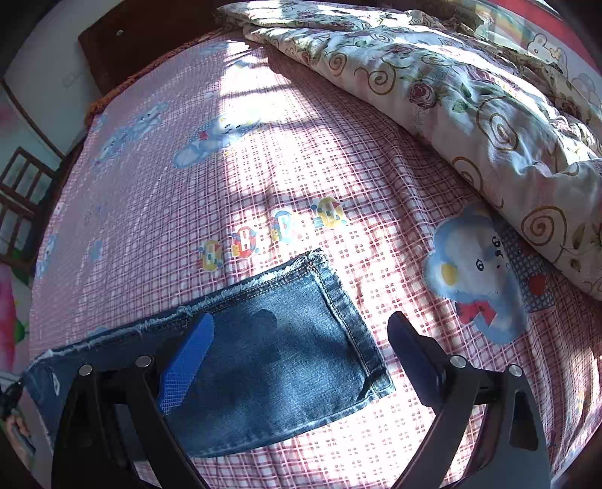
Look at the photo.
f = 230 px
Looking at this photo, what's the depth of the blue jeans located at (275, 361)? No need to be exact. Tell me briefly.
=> 18cm or so.
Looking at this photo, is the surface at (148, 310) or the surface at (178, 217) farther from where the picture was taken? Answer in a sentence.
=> The more distant is the surface at (178, 217).
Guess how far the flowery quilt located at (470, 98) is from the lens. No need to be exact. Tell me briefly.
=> Roughly 17cm.
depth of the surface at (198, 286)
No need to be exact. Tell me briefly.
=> 23cm, roughly.
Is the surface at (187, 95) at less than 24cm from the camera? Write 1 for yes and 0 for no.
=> 0
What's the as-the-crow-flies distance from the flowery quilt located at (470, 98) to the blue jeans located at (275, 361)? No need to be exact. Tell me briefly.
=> Close to 35cm.
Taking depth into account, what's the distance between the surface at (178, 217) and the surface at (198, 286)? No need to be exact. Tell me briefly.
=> About 11cm.
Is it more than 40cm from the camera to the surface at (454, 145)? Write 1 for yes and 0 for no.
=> 0
